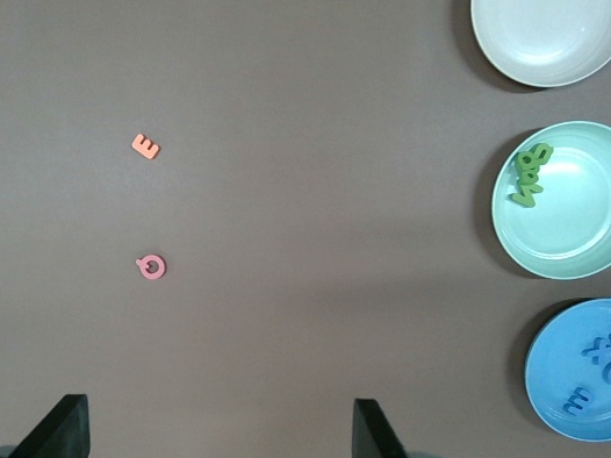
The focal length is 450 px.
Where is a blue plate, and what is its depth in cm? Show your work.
Pixel: (573, 356)
Edges: (571, 307), (571, 437)
Apparent size = 437 - 307 = 130 px
True size: about 17.8 cm
Distance = focal length * true size / apparent size = 450 * 17.8 / 130 = 61.6 cm
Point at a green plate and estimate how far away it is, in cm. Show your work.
Pixel: (562, 238)
Edges: (554, 126), (554, 278)
Apparent size = 278 - 126 = 152 px
True size: about 19.3 cm
Distance = focal length * true size / apparent size = 450 * 19.3 / 152 = 57.1 cm
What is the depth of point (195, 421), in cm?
62.9
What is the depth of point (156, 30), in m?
0.57
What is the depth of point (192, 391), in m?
0.62
